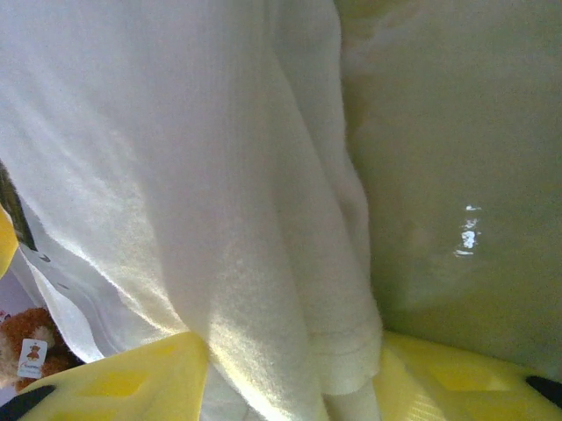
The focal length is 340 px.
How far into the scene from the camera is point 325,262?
0.219 feet

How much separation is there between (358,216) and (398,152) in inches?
0.58

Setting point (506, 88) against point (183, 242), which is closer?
point (506, 88)

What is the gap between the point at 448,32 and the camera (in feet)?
0.161

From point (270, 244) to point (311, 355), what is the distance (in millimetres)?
30

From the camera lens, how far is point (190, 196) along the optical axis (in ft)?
0.209

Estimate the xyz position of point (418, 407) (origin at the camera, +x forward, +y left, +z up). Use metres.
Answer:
(0.062, -0.025, -0.036)

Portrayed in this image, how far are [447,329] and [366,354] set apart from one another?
0.019m

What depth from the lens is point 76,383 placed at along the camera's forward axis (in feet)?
0.212

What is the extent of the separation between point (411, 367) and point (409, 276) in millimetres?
18

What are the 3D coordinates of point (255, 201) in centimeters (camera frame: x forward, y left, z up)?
(6.0, 0.5, 0.2)

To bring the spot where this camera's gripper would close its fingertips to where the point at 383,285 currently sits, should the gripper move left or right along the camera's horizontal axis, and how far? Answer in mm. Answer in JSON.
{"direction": "right", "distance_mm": 22}

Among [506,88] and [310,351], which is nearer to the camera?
[506,88]

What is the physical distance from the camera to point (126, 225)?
7.6 centimetres

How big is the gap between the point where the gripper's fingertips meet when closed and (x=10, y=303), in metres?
0.744

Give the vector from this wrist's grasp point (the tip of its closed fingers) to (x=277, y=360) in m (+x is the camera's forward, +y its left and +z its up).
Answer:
(-0.021, 0.003, 0.005)

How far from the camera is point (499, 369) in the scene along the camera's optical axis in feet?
0.216

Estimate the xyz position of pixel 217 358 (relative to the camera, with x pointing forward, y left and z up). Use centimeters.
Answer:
(8.5, 1.7, -3.7)

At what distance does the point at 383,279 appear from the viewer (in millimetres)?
79

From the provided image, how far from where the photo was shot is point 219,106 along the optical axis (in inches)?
2.14

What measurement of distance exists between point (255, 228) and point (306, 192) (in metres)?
0.011

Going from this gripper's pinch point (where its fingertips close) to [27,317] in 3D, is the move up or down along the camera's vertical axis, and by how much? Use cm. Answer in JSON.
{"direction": "down", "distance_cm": 12.1}

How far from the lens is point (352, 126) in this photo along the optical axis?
0.215 ft
